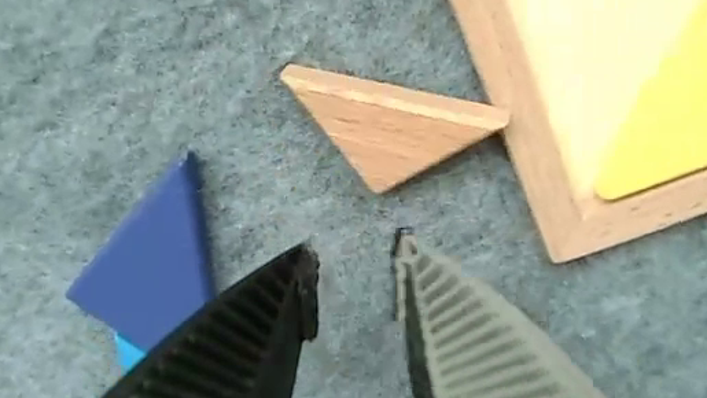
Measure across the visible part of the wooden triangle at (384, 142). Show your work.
Physical size ≈ 2.5 cm
Opposite edges: (374, 191), (397, 85)
Apparent size = √((397 − 374)² + (191 − 85)²) = 108 px
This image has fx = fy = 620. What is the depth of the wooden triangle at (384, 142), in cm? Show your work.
Distance = focal length × physical size / apparent size = 620 × 2.5 / 108 = 14.4 cm
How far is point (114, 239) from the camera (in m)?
0.15
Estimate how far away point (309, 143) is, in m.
0.14
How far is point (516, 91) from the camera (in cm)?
13.0
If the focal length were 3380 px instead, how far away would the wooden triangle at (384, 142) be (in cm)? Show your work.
Distance = focal length × physical size / apparent size = 3380 × 2.5 / 108 = 78.2 cm
